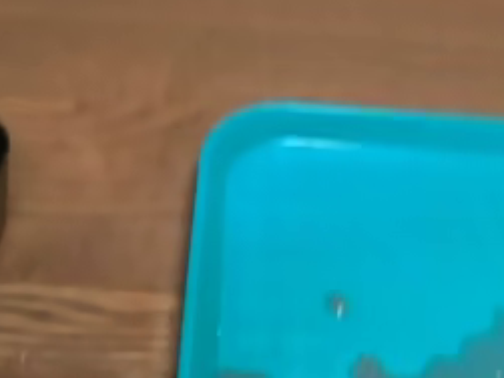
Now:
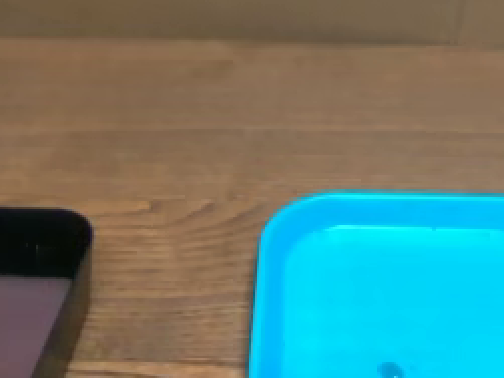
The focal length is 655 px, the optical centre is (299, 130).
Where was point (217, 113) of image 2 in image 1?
[156, 3]
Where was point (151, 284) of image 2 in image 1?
[78, 197]
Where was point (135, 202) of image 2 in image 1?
[61, 101]
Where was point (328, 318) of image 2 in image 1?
[270, 242]
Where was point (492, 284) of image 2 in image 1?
[443, 211]
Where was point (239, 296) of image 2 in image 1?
[175, 214]
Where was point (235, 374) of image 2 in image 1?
[170, 302]
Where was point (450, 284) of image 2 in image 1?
[400, 209]
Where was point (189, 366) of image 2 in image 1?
[119, 292]
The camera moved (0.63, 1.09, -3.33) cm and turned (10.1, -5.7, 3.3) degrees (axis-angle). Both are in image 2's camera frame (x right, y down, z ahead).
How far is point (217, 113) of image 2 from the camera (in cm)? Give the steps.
Match in image 1: (156, 3)
Lens distortion: small
With the camera's turn undone = (156, 3) rotated by (-10.1, 5.7, -3.3) degrees = (221, 127)
Parallax in y = 127 - 113 = 14 px
Pixels from centre = 127 - 130 = -3 px
Depth = (focal length * move down - pixels from centre * move ahead) / parallax = (655 * 1.09 - (-3) * (-3.33)) / 14 = (713.95 - 9.99) / 14 = 703.96 / 14 = 50.3 cm
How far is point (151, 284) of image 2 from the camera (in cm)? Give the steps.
Match in image 1: (78, 197)
Lens distortion: small
With the camera's turn undone = (78, 197) rotated by (-10.1, 5.7, -3.3) degrees = (150, 325)
Parallax in y = 325 - 284 = 41 px
Pixels from centre = 325 - 130 = 195 px
Depth = (focal length * move down - pixels from centre * move ahead) / parallax = (655 * 1.09 - 195 * (-3.33)) / 41 = (713.95 - (-649.35)) / 41 = 1363.3 / 41 = 33.3 cm
